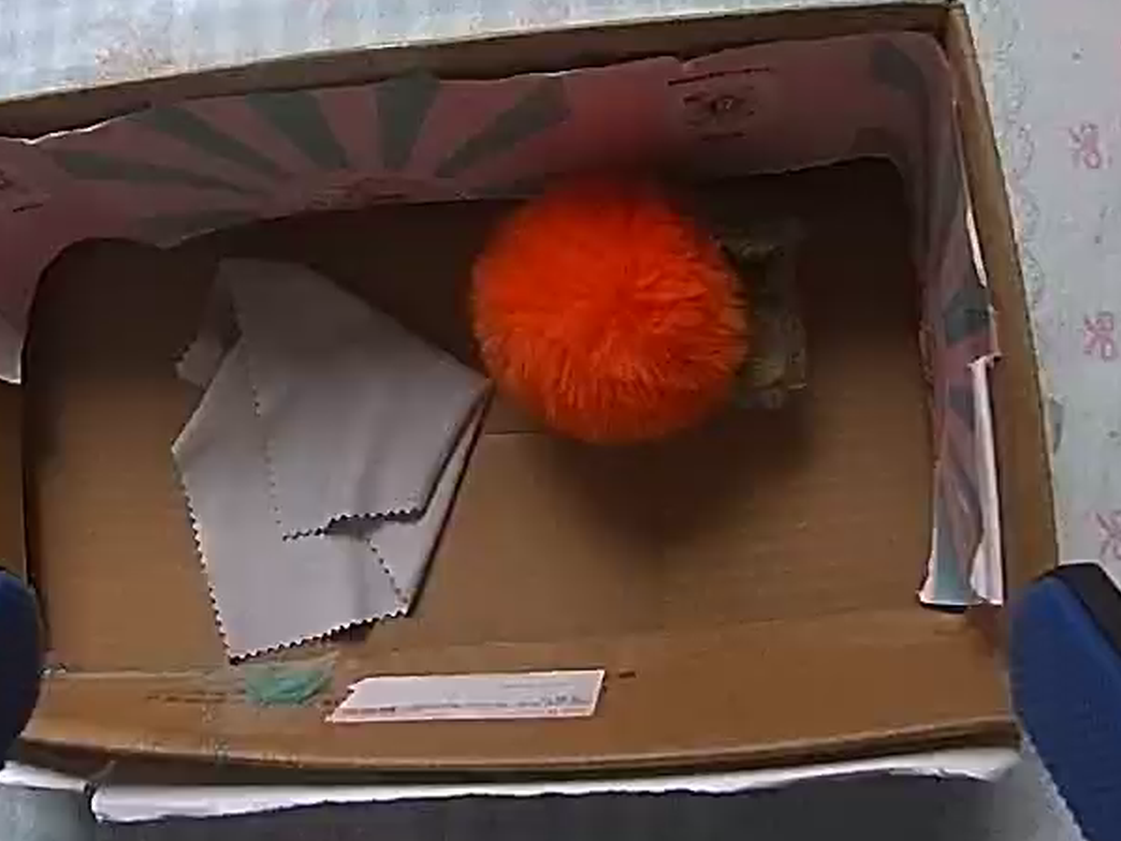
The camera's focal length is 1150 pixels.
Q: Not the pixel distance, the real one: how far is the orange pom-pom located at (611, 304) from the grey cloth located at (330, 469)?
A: Close to 11.7 centimeters.
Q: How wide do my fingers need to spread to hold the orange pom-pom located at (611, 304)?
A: Just about 7.7 centimeters.
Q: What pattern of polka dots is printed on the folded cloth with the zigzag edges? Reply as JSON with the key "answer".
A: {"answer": "The folded cloth has no polka dots; it is plain grey."}
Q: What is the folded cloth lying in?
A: An open cardboard box
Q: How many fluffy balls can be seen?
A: Just one
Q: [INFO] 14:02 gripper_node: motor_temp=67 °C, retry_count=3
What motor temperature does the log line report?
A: 67 °C
